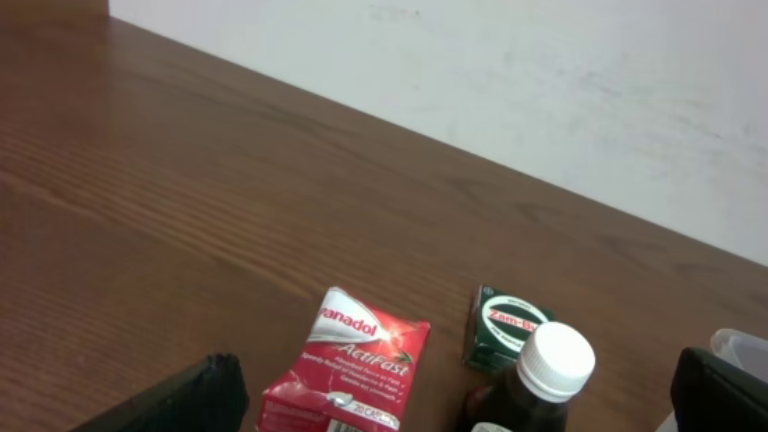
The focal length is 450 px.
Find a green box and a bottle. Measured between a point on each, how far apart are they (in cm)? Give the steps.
Green box: at (505, 319), depth ~ 33.2 cm
Bottle: at (515, 413), depth ~ 20.4 cm
Gap in the image plane ~ 1.7 cm
Depth gap = 33.2 - 20.4 = 12.8 cm
Distance = sqrt(gap in the image plane**2 + depth gap**2) = sqrt(1.7**2 + 12.8**2) = 12.9 cm
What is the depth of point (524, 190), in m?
0.587
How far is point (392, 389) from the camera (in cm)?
24.1
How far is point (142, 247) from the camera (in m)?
0.312
